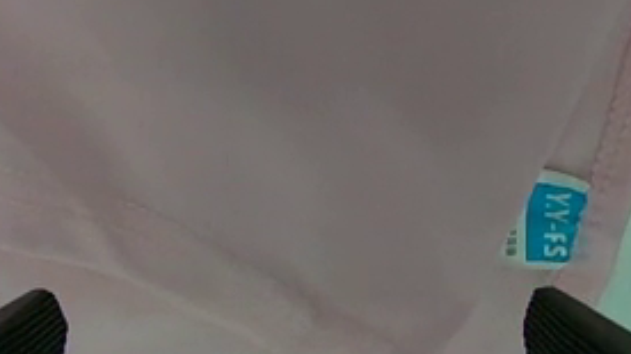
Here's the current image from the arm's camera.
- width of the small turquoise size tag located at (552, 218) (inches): 0.6
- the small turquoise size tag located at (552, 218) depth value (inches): 8.4
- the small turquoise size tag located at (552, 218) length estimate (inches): 1.0
